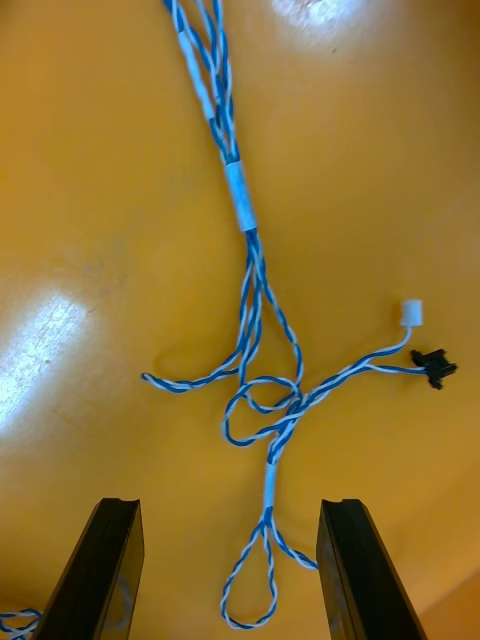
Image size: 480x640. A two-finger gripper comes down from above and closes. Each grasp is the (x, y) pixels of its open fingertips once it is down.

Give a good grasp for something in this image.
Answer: [[403, 433], [452, 287]]

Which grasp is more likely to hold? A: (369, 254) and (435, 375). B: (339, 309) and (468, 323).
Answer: B

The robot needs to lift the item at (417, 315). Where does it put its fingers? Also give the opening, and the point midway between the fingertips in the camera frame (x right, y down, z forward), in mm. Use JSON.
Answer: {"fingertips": [[328, 319], [478, 317]], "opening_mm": 52, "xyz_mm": [59, 0, 133]}

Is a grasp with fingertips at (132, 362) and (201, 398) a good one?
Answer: No

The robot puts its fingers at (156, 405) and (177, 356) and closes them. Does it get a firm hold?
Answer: Yes

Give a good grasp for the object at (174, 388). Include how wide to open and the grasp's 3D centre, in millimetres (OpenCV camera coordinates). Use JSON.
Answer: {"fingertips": [[160, 412], [176, 346]], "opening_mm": 26, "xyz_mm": [-22, 21, 137]}

